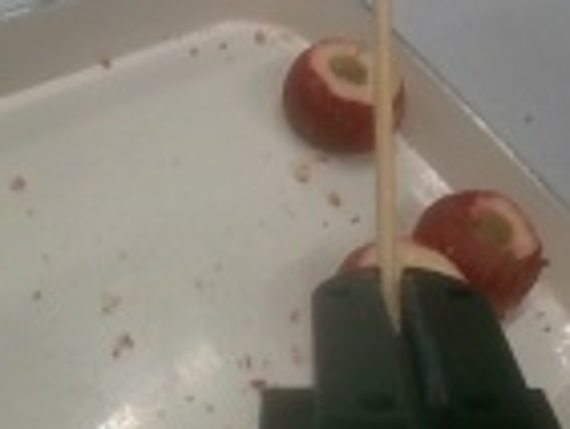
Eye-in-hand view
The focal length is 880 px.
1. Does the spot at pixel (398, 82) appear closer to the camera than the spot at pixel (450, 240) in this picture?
No
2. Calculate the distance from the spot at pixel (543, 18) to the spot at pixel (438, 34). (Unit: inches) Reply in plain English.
The estimated distance from the spot at pixel (438, 34) to the spot at pixel (543, 18) is 1.8 in.
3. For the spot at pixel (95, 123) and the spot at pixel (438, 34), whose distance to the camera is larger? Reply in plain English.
Of the spot at pixel (95, 123) and the spot at pixel (438, 34), the more distant from the viewpoint is the spot at pixel (438, 34).
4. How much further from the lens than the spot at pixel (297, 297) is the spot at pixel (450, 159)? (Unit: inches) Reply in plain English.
Along the optical axis, the spot at pixel (450, 159) lies beyond the spot at pixel (297, 297) by 1.4 in.
